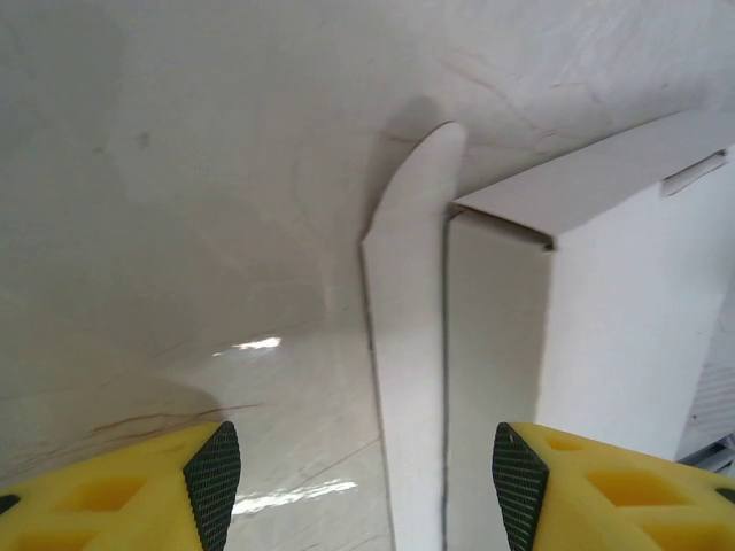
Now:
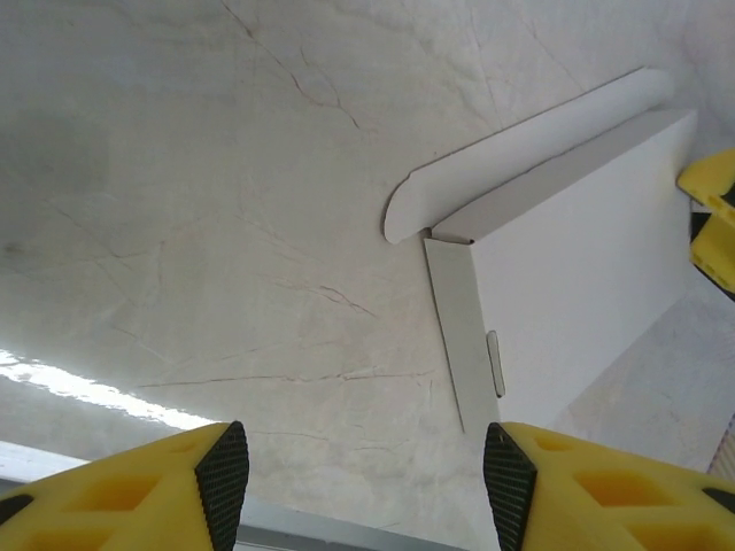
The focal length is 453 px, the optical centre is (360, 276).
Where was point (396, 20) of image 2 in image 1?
out of view
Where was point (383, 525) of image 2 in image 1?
out of view
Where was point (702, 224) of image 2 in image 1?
out of view
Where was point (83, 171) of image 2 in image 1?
out of view
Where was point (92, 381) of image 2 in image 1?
out of view
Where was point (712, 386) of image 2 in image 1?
out of view
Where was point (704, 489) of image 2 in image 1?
on the gripper
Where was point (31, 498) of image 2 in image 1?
on the gripper
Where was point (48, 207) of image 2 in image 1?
out of view
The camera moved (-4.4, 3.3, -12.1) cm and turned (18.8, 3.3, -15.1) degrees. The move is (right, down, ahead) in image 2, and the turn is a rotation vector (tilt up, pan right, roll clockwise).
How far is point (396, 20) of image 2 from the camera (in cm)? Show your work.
Same point in image 1: out of view, so can't triangulate
Depth: about 17.8 cm
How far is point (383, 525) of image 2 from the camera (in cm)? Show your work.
Same point in image 1: out of view, so can't triangulate
Depth: about 23.9 cm
